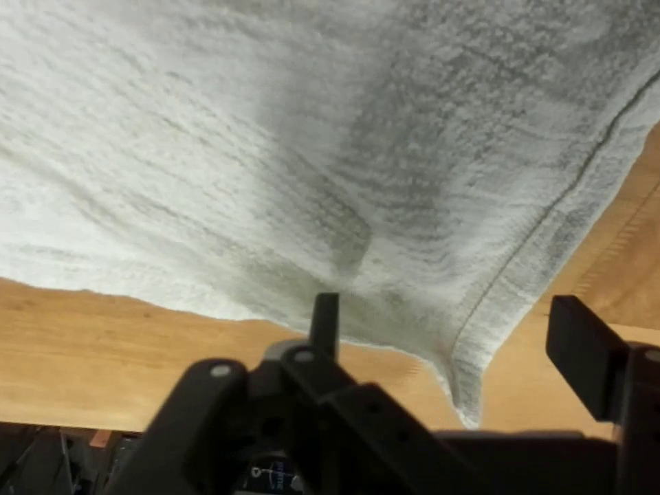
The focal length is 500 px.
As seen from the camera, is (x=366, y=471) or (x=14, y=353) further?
(x=14, y=353)

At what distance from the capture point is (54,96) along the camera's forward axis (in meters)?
0.15

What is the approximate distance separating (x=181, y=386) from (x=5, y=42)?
100 mm

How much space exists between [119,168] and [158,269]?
0.04m

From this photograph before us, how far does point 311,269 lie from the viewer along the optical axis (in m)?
0.18

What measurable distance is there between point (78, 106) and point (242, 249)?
0.07m

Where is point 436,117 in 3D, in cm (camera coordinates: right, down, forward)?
(3.0, -3.7, 14.2)

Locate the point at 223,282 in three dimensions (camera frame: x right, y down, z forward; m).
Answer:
(-0.039, 0.013, 0.189)

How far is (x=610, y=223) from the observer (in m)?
0.18

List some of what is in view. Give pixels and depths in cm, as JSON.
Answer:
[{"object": "cloth", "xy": [297, 157], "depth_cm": 15.3}]

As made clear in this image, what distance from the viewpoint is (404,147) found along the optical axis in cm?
14.8

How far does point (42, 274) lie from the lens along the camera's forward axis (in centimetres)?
19.2

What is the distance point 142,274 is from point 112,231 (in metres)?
0.02

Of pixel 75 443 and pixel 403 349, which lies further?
pixel 75 443

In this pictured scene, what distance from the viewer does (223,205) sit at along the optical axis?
6.56 inches

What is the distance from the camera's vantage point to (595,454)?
0.289 ft

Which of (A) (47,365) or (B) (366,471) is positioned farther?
(A) (47,365)

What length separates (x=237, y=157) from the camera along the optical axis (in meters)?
0.15
